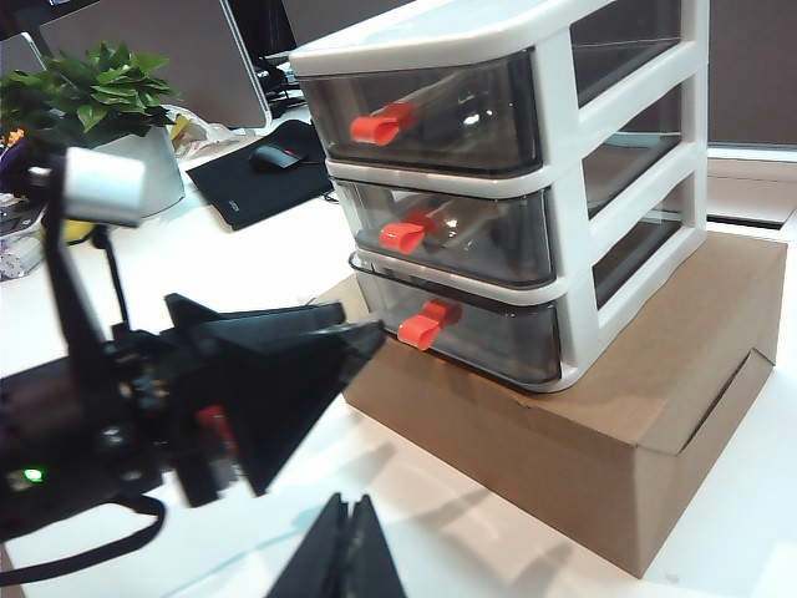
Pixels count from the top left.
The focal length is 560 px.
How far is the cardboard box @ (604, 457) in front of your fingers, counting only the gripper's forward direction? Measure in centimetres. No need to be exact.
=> 11cm
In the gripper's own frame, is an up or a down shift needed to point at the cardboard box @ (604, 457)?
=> down
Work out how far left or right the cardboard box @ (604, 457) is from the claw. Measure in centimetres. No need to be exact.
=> 9cm right
